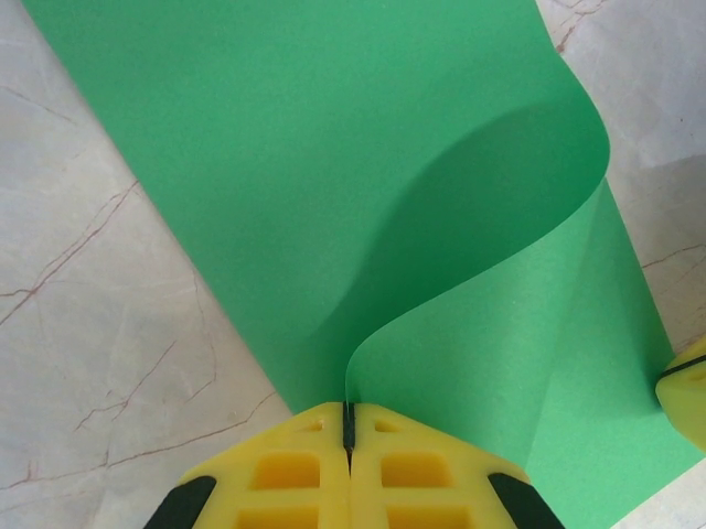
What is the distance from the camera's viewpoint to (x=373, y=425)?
8.0 centimetres

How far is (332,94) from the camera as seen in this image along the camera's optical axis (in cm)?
9.1

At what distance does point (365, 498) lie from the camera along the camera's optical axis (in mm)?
58

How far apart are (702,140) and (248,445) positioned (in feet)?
0.435

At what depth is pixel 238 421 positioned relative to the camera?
0.097 meters

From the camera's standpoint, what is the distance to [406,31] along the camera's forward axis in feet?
0.305

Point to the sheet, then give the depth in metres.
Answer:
(332, 165), 0.093 metres

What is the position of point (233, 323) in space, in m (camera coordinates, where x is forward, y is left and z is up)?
(0.094, 0.024, -0.012)

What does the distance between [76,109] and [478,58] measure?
0.277 feet

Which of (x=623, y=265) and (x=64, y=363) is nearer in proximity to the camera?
(x=64, y=363)

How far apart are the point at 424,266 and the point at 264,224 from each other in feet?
0.123

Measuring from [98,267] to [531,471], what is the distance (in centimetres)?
11.6

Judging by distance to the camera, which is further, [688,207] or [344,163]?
[688,207]

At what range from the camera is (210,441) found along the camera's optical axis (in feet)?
0.314

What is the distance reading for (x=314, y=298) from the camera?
96 millimetres

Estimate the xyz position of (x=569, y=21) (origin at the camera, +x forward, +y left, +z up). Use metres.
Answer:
(0.101, -0.052, 0.057)

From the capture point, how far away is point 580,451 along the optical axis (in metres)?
0.116
